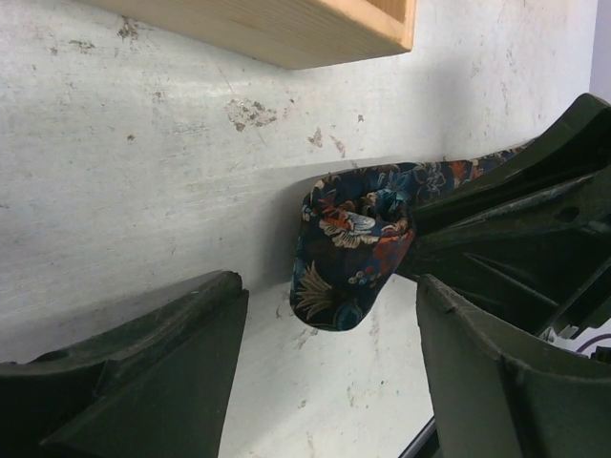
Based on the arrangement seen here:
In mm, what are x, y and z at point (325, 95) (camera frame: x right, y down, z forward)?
(9, -57, 179)

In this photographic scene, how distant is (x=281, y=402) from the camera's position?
0.183 m

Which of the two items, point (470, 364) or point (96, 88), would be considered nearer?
point (470, 364)

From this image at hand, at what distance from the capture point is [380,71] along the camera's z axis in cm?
20.5

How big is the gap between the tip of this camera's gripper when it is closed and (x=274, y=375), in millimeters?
57

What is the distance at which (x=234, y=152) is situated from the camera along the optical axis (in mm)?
150

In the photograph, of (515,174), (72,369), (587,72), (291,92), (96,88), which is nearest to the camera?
(72,369)

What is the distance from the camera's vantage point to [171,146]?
0.133m

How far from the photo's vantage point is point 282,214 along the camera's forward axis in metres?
0.170

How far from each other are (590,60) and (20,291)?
0.709 m

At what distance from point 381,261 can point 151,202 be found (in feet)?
0.254

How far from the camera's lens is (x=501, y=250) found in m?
0.179

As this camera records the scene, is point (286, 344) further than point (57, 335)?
Yes

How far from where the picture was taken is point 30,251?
0.110 meters

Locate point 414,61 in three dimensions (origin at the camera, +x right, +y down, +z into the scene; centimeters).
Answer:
(6.2, -9.4, 22.8)

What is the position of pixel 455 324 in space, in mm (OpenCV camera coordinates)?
(35, 22, 93)

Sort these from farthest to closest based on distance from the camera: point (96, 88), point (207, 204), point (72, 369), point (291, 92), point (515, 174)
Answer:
point (515, 174) > point (291, 92) > point (207, 204) > point (96, 88) > point (72, 369)

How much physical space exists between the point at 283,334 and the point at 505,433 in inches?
4.89

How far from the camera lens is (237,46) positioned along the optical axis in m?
0.138

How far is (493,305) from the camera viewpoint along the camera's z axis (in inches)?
7.51

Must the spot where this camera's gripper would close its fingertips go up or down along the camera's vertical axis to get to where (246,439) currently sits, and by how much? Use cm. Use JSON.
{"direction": "down", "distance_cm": 6.8}

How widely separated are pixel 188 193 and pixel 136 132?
24 millimetres

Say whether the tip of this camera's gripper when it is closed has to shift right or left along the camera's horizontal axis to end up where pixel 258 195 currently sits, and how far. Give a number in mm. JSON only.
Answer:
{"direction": "left", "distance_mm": 26}

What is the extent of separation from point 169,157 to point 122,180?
1.6 cm

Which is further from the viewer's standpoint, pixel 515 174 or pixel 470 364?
pixel 515 174

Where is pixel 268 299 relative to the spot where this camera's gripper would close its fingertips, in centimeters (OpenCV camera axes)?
(-2.3, 1.0, 2.1)

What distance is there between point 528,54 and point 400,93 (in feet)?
0.745
